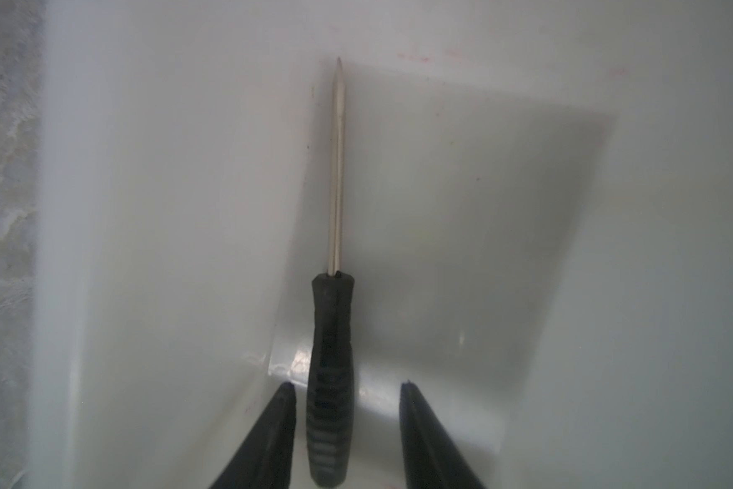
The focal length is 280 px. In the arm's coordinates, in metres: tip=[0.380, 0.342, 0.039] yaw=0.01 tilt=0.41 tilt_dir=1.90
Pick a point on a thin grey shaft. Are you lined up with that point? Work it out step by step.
Thin grey shaft: pixel (339, 89)
Spot straight below the gripper: (366, 364)
Error right in the image ≈ -0.009 m
Error up in the image ≈ 0.099 m
Image right, in the arm's axes = (cos(yaw), sin(yaw)) = (cos(0.01), sin(0.01)) = (1.000, 0.010)
Image up, in the arm's axes = (-sin(yaw), cos(yaw)) = (-0.010, 1.000)
Move = error right × image right + error up × image up = -0.009 × (1.000, 0.010) + 0.099 × (-0.010, 1.000) = (-0.010, 0.099) m
Goal = tip + move = (0.380, 0.342) + (-0.010, 0.099) = (0.370, 0.441) m
Length of the move = √((-0.010)² + 0.099²) = 0.100 m
Lined up (within 0.02 m)? 0.100 ≥ 0.02, so no
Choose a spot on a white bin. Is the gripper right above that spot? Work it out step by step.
White bin: pixel (556, 197)
Spot straight below the gripper: (366, 364)
Error right in the image ≈ 0.066 m
Error up in the image ≈ 0.063 m
Image right, in the arm's axes = (cos(yaw), sin(yaw)) = (cos(0.01), sin(0.01)) = (1.000, 0.010)
Image up, in the arm's axes = (-sin(yaw), cos(yaw)) = (-0.010, 1.000)
Move = error right × image right + error up × image up = 0.066 × (1.000, 0.010) + 0.063 × (-0.010, 1.000) = (0.065, 0.064) m
Goal = tip + move = (0.380, 0.342) + (0.065, 0.064) = (0.445, 0.406) m
Length of the move = √(0.065² + 0.064²) = 0.091 m
Lined up (within 0.02 m)? 0.091 ≥ 0.02, so no
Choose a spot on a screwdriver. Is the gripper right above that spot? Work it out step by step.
Screwdriver: pixel (333, 456)
Spot straight below the gripper: (366, 364)
Error right in the image ≈ -0.009 m
Error up in the image ≈ -0.024 m
Image right, in the arm's axes = (cos(yaw), sin(yaw)) = (cos(0.01), sin(0.01)) = (1.000, 0.010)
Image up, in the arm's axes = (-sin(yaw), cos(yaw)) = (-0.010, 1.000)
Move = error right × image right + error up × image up = -0.009 × (1.000, 0.010) + (-0.024) × (-0.010, 1.000) = (-0.009, -0.024) m
Goal = tip + move = (0.380, 0.342) + (-0.009, -0.024) = (0.371, 0.318) m
Length of the move = √((-0.009)² + (-0.024)²) = 0.026 m
Lined up (within 0.02 m)? 0.026 ≥ 0.02, so no
